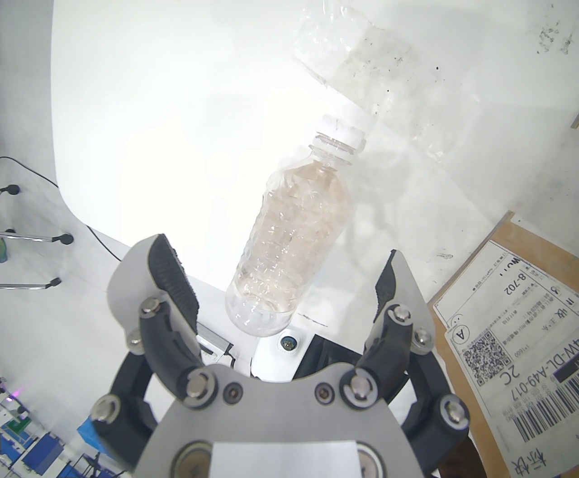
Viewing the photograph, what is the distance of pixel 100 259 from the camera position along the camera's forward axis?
1174mm

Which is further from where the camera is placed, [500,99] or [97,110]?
[97,110]

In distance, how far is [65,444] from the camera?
6.967ft

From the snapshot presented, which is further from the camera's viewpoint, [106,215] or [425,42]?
[106,215]

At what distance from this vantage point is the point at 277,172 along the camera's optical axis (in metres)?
0.19

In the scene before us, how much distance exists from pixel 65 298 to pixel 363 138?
2.04 metres

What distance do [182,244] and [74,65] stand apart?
0.21 metres

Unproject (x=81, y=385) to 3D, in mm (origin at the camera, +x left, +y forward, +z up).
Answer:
(1725, 1699, -1242)

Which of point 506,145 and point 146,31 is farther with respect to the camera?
point 146,31

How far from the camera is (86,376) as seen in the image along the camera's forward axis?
5.394ft

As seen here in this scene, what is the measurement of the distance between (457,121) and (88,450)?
372.8 centimetres

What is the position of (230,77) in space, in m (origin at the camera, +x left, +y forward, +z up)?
(0.041, 0.167, 0.130)

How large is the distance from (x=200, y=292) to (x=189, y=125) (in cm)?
104.4

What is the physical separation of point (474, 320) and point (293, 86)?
0.725 feet

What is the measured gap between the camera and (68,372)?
168.5cm

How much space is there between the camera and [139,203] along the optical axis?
240mm

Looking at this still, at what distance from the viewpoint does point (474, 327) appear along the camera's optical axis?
5.85 inches

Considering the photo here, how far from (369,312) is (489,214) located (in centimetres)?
13.7

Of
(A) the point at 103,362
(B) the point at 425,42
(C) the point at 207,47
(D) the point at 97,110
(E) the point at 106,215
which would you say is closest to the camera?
(B) the point at 425,42

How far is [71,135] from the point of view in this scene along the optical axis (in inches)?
8.80

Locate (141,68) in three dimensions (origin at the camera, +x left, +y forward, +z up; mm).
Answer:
(124, 179, 152)

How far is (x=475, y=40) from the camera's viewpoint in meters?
0.12

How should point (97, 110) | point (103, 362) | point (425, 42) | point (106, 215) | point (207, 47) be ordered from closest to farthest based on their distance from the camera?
point (425, 42) → point (207, 47) → point (97, 110) → point (106, 215) → point (103, 362)
